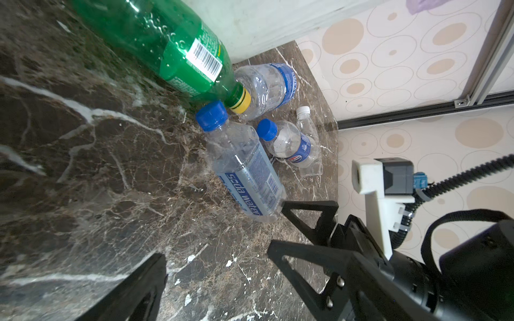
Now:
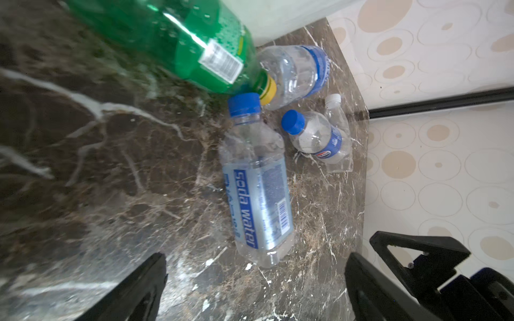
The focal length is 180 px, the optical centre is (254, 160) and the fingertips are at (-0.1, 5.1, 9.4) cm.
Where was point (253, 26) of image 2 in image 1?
[229, 47]
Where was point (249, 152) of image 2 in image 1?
[227, 155]
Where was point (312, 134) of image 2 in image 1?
[284, 140]
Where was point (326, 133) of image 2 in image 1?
[296, 139]
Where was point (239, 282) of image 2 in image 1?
[220, 278]
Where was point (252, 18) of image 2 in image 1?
[228, 40]
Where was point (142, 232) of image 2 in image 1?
[127, 227]
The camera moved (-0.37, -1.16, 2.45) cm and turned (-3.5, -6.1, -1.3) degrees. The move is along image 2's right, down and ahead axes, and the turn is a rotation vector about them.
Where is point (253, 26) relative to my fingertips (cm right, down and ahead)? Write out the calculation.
In image 1: (229, 47)
Lens distortion: small
Without the rotation = (229, 47) rotated by (3.5, 6.1, 1.3) degrees = (250, 32)
Shift in y = 32 - 26 = 6 px, too small to triangulate
Depth: about 17.9 cm
Right of the camera: about -0.1 cm
Down from the camera: about -12.5 cm
From the fingertips = (right, down, depth) - fingertips = (-0.1, -12.5, 17.9) - (-0.1, 5.1, 9.4) = (0.0, -17.6, 8.5) cm
Between the fingers? no
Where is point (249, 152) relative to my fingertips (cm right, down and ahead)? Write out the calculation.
In image 1: (227, 155)
Lens distortion: small
Without the rotation = (227, 155) rotated by (3.5, 6.1, 1.3) degrees = (247, 144)
Shift in y = 144 - 152 = -8 px, too small to triangulate
Depth: about 16.4 cm
Right of the camera = (x - centre x) * depth / focal length = (249 - 254) * 16.4 / 180 = -0.5 cm
Down from the camera = (y - centre y) * depth / focal length = (152 - 160) * 16.4 / 180 = -0.7 cm
From the fingertips = (right, down, depth) - fingertips = (-0.5, -0.7, 16.4) - (-0.1, 5.1, 9.4) = (-0.4, -5.8, 7.0) cm
Between the fingers? no
